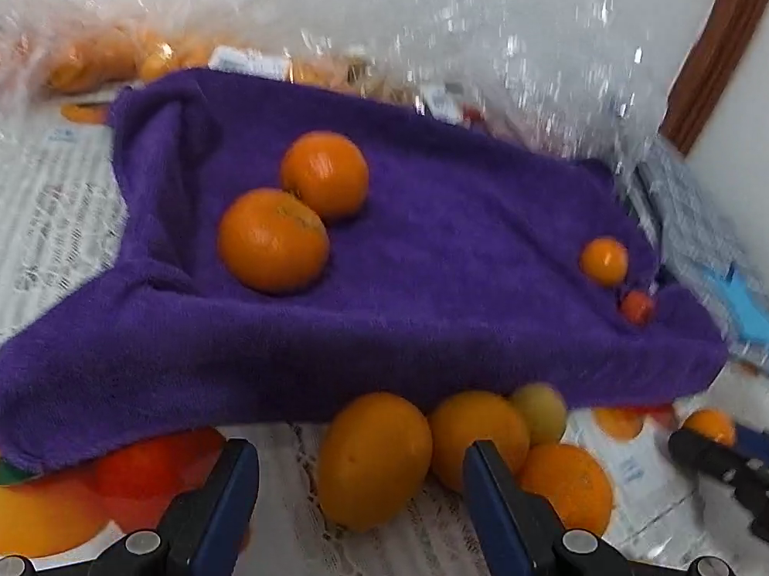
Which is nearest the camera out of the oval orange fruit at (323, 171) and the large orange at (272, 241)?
large orange
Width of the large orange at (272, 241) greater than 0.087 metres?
No.
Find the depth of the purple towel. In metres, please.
0.225
